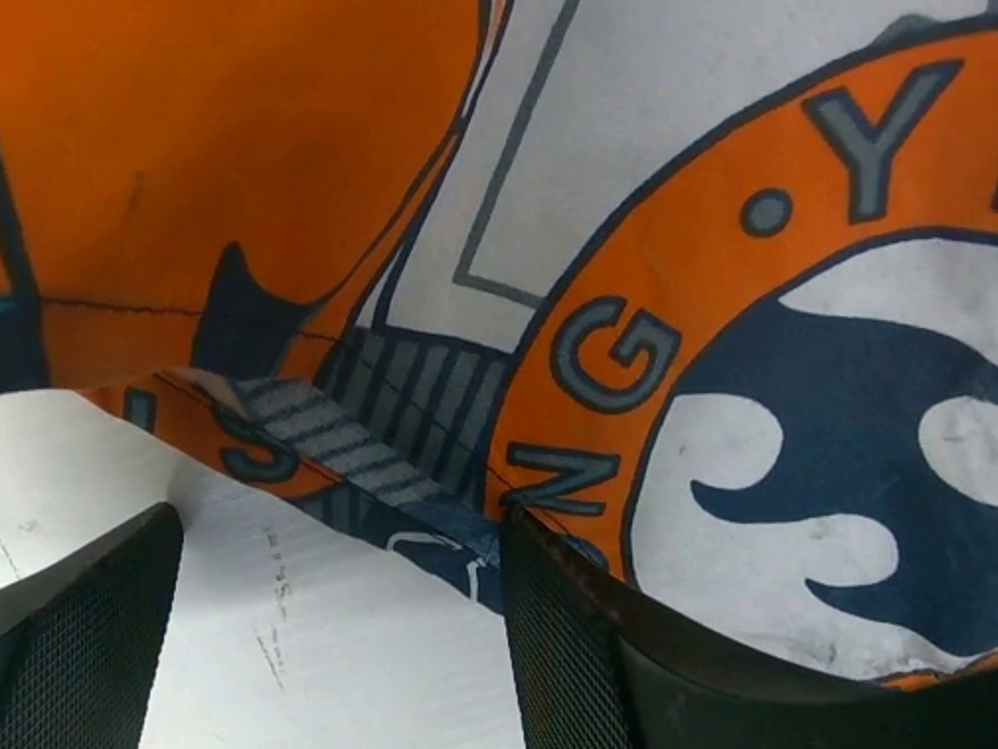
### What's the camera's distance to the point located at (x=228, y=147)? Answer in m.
0.074 meters

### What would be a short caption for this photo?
Gripper at a patterned cloth's edge

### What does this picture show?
A close-up of orange, navy, grey and white printed fabric with a stitched, folded edge, lying on a white surface with dark textured gripper fingers in front.

